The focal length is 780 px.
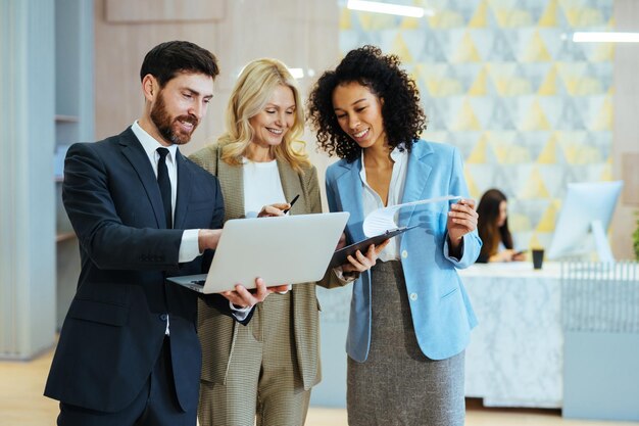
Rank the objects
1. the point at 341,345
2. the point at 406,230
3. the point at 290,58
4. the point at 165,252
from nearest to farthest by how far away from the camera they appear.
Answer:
the point at 165,252 → the point at 406,230 → the point at 341,345 → the point at 290,58

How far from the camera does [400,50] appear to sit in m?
6.35

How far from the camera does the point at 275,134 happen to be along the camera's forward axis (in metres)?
2.40

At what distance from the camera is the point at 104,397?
1.78 meters

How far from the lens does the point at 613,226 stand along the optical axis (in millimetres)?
6082

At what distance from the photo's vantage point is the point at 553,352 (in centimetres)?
412

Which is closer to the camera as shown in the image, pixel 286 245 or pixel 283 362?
pixel 286 245

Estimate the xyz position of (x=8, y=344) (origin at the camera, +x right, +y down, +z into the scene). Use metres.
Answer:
(-2.15, 0.91, 5.39)

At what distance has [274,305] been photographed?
233cm

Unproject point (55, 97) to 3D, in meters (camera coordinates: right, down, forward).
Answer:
(-2.08, -0.91, 6.14)

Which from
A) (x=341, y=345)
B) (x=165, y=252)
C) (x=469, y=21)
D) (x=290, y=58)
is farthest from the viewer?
(x=469, y=21)

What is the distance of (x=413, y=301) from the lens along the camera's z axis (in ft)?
7.32

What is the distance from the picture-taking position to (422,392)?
7.39 ft

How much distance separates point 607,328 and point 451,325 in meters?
2.15

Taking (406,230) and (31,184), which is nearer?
(406,230)

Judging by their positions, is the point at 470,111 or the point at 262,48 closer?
the point at 262,48

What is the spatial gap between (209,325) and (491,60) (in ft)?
15.0

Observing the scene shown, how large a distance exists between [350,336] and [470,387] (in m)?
2.06

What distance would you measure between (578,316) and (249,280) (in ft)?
9.07

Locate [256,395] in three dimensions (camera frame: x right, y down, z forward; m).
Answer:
(-0.19, 0.56, 2.37)

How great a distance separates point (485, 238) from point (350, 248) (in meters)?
3.30

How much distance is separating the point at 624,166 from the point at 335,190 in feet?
14.5

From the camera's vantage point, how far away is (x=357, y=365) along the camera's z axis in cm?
233
